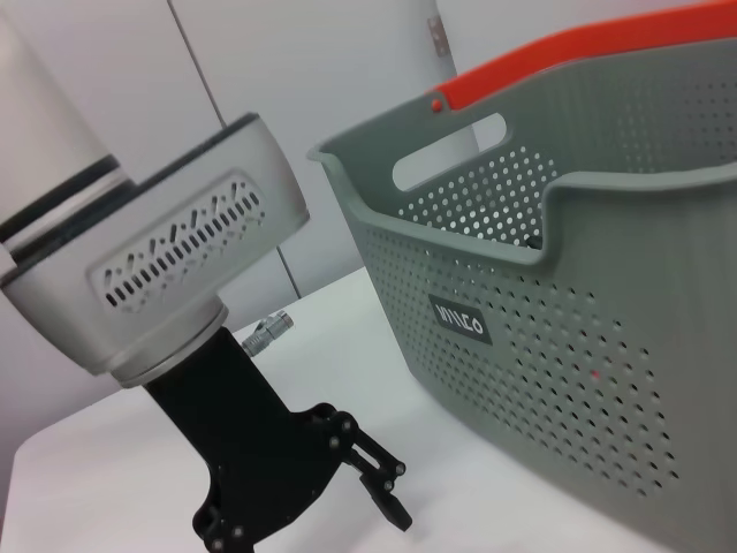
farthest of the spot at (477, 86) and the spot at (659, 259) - The spot at (477, 86).
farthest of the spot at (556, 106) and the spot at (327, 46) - The spot at (327, 46).
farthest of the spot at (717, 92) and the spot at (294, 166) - The spot at (294, 166).
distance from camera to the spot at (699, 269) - 22.6 cm.
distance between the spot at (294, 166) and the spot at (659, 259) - 60.1 cm.
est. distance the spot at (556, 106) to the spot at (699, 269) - 36.1 cm.
